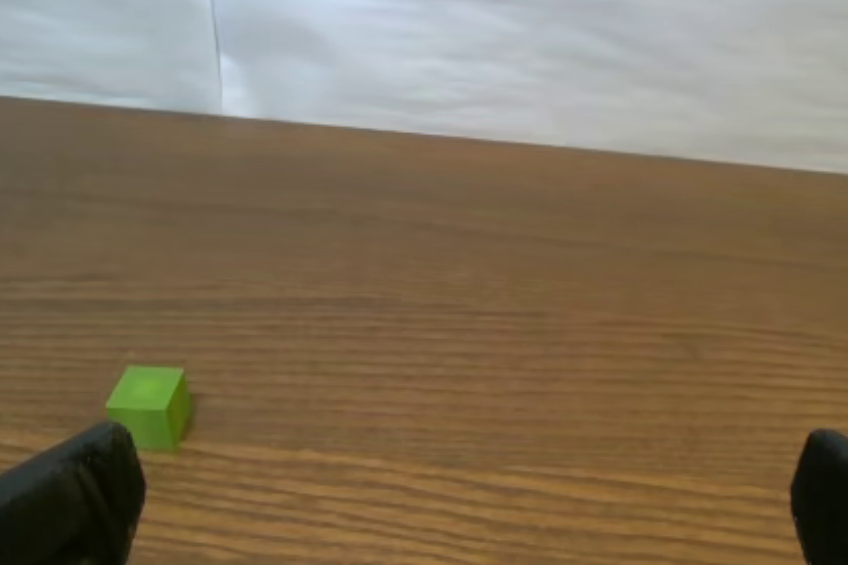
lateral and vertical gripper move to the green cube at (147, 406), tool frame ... 144 mm to the left, 124 mm down.
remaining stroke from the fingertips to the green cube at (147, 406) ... 154 mm.
